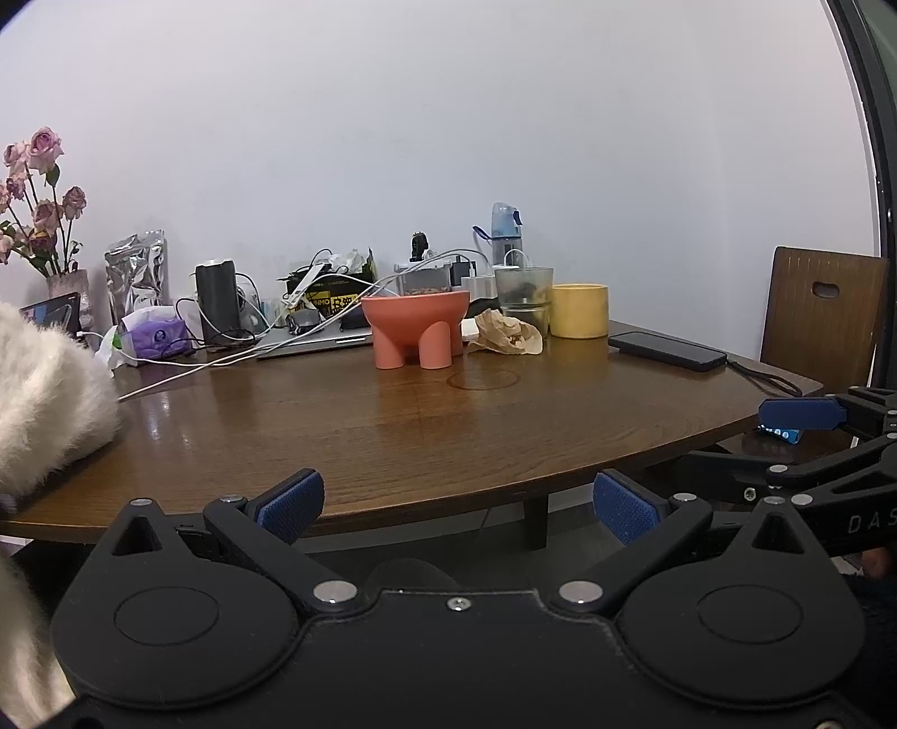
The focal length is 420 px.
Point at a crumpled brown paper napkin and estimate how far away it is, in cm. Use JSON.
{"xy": [508, 335], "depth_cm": 55.7}
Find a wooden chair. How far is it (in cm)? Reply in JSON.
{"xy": [822, 314], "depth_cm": 81.5}
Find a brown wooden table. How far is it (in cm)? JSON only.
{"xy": [426, 427], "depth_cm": 34.6}
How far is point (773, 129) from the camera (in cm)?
88.4
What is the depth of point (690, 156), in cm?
103.5
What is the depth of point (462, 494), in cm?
24.5
